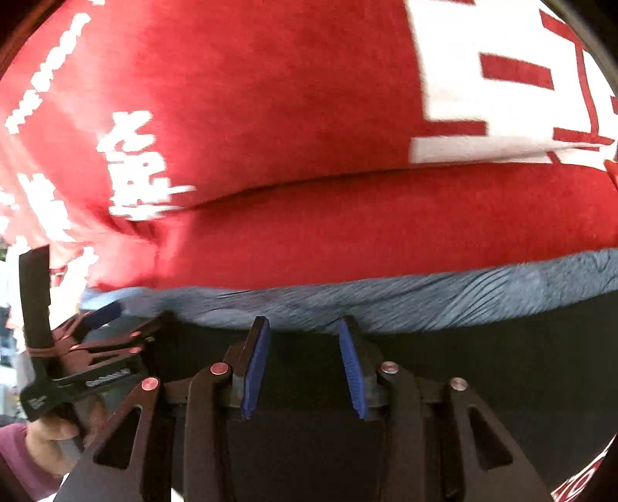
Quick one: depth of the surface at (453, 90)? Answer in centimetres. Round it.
8 centimetres
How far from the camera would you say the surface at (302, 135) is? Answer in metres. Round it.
0.12 metres
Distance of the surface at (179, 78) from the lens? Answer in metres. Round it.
0.10 metres
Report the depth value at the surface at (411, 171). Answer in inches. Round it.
5 inches
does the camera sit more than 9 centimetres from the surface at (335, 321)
Yes
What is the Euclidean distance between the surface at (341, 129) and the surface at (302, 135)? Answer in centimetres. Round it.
2 centimetres
